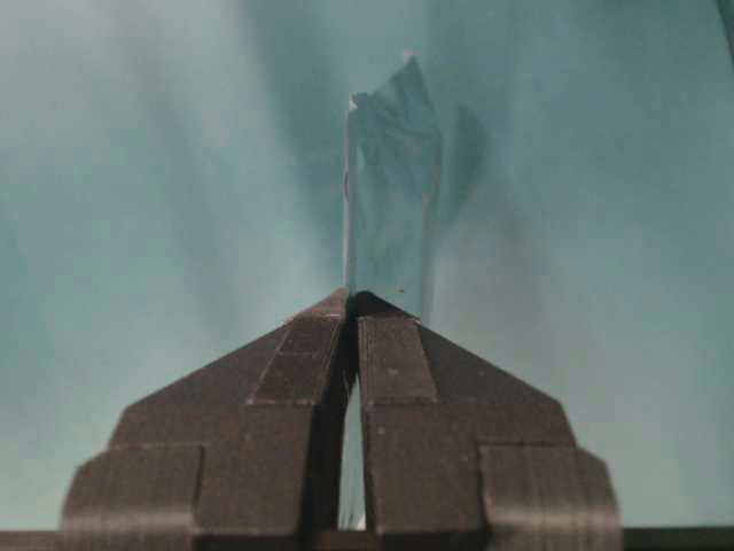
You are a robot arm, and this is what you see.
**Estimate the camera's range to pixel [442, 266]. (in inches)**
12.8 inches

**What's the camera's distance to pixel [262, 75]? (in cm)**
32.4 centimeters

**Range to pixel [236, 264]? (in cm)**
34.5 centimeters

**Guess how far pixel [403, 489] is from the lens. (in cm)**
7.9 centimeters

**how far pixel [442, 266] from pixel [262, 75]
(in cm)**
11.5 centimeters

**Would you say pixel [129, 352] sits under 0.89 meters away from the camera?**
yes

